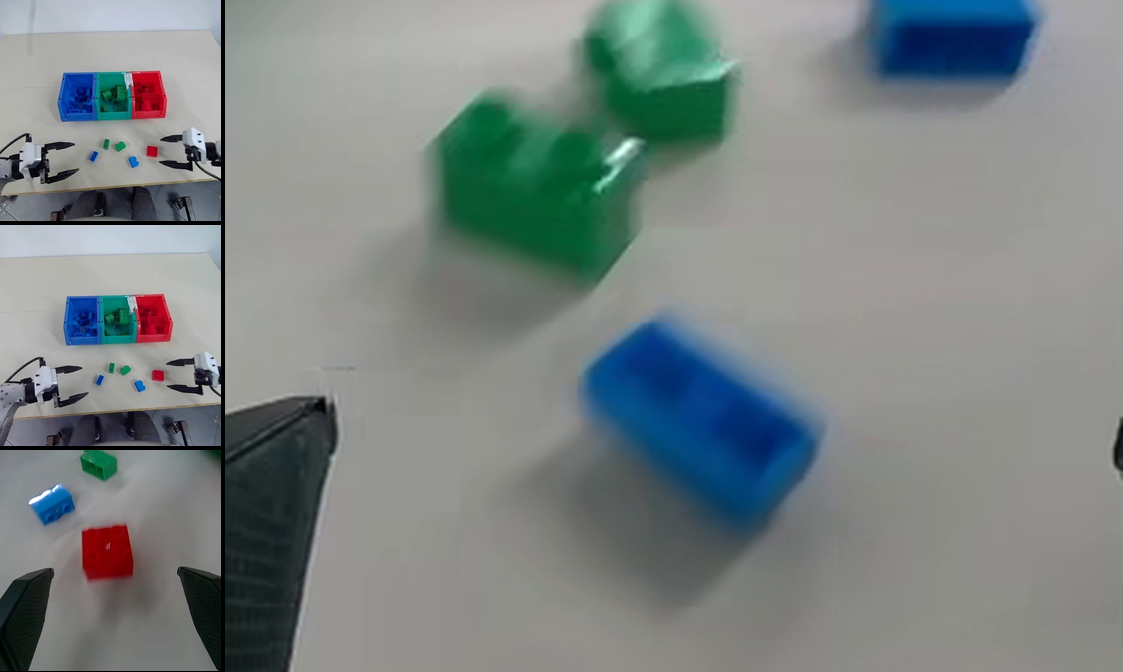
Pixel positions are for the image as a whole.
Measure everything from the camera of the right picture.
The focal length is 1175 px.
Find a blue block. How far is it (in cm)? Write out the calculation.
Pixel: (703, 418)
Endpoints: (611, 347), (793, 489)
Size in the image = sqrt((793 - 611)**2 + (489 - 347)**2) = 231 px
Actual size ~ 3.5 cm
Depth = focal length * actual size / size in the image = 1175 * 3.5 / 231 = 17.8 cm
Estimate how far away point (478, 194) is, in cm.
20.7
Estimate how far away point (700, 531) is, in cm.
17.0
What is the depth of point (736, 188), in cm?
22.5
